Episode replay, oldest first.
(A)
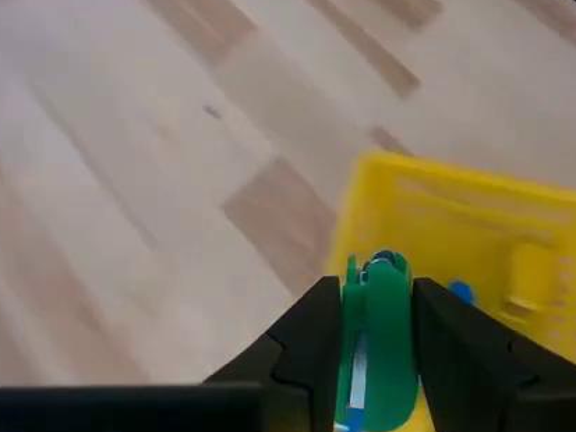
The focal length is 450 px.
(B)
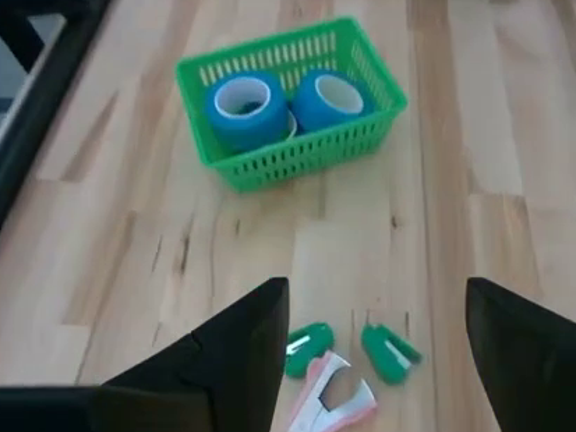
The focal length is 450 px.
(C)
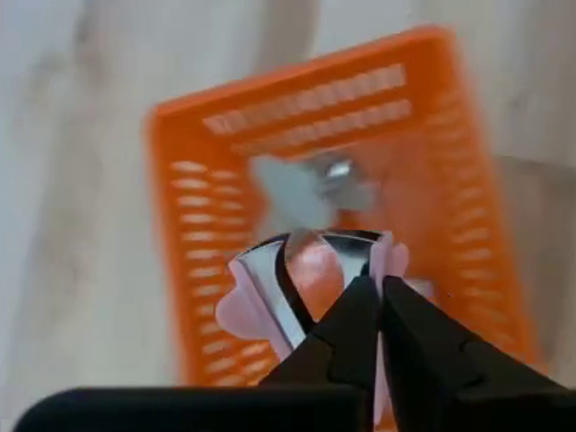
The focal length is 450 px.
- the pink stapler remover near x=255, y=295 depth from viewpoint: 11.8 cm.
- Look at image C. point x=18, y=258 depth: 25.4 cm.
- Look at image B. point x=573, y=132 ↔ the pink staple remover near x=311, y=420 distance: 31.2 cm.
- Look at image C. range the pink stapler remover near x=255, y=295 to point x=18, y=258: 19.0 cm.
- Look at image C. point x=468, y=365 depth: 6.2 cm.
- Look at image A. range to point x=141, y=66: 29.8 cm.
